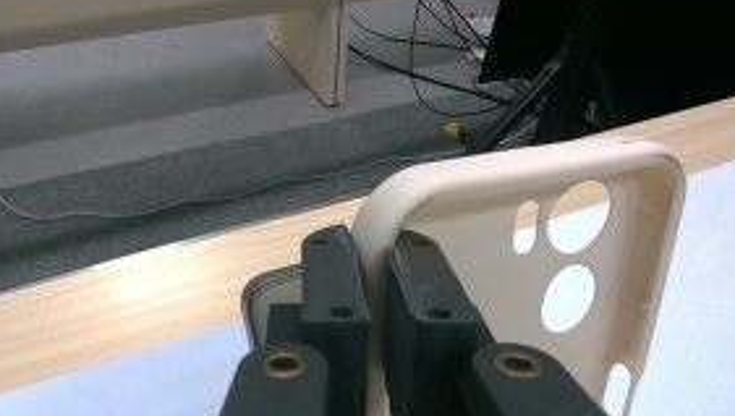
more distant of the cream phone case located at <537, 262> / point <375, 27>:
Point <375, 27>
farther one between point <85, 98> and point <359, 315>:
Point <85, 98>
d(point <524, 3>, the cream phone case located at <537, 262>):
1.5 m
